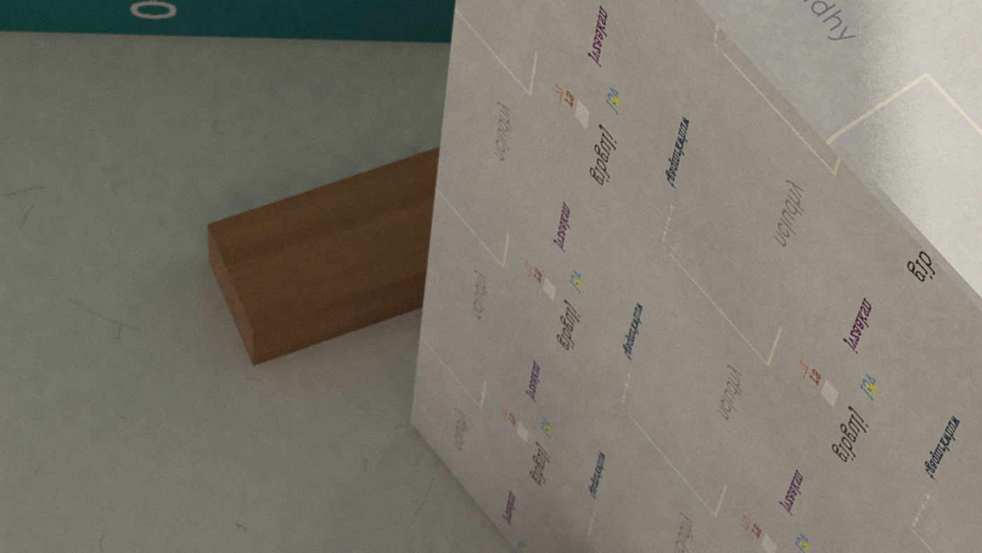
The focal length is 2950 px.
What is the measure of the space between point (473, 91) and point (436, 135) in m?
0.143

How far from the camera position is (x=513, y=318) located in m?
0.473

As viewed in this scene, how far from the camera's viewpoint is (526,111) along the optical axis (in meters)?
0.422

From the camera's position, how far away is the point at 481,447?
52.2 centimetres

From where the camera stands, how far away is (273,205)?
0.551m

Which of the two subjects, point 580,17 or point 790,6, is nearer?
point 790,6

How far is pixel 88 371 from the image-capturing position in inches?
21.62

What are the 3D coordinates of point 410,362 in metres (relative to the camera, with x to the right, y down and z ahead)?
(-0.015, 0.016, 0.555)

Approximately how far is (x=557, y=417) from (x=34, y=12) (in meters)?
0.156

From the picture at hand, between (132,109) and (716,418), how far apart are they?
0.622ft

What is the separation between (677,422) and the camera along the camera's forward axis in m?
0.439

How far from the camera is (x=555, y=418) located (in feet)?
1.581

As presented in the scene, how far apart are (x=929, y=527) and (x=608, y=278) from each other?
6.8cm

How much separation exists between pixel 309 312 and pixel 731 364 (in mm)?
148

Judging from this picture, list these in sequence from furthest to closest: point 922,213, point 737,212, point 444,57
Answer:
point 444,57 > point 737,212 > point 922,213

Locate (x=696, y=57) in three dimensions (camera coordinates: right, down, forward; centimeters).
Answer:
(2.6, -2.7, 36.8)

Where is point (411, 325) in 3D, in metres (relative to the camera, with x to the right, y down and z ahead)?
(-0.015, 0.009, 0.558)

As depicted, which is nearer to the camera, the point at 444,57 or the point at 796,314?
the point at 796,314

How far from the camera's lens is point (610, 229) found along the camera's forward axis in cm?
42.0

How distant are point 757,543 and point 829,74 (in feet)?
0.345

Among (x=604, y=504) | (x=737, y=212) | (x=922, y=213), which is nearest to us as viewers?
(x=922, y=213)

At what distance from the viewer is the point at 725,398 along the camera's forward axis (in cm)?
41.9
